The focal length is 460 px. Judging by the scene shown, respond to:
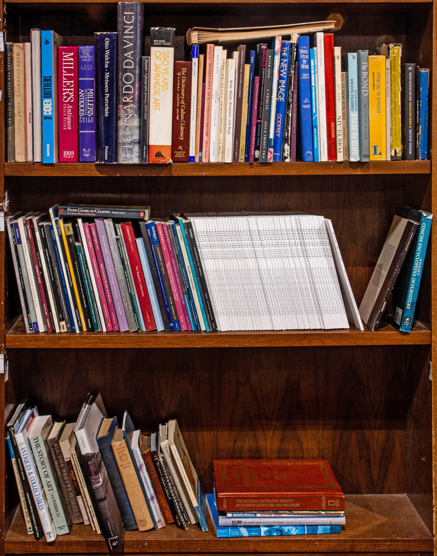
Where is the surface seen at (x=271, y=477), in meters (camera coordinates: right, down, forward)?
(0.15, 0.58, 1.35)

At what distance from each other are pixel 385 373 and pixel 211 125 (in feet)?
3.06

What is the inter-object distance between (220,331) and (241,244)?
24cm

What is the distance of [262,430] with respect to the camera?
148cm

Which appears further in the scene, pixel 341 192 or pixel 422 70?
pixel 341 192

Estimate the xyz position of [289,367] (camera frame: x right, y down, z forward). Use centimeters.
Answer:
(23, 28, 147)

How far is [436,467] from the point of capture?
121 centimetres

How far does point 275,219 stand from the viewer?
48.6 inches

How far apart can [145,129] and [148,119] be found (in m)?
0.03

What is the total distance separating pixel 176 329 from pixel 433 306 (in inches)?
26.4

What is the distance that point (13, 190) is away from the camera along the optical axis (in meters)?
1.26

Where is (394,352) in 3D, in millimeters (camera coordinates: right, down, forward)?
(555, 234, 1456)

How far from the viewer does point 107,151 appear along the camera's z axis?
115 centimetres

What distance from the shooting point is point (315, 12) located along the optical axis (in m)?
1.27

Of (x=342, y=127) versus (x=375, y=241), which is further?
(x=375, y=241)

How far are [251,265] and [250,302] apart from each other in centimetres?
10

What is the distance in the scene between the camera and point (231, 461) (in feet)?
4.77

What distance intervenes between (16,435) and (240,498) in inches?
24.5

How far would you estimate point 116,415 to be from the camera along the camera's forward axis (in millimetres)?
1466

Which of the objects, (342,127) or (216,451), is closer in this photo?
(342,127)

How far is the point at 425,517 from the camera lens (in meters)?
1.30
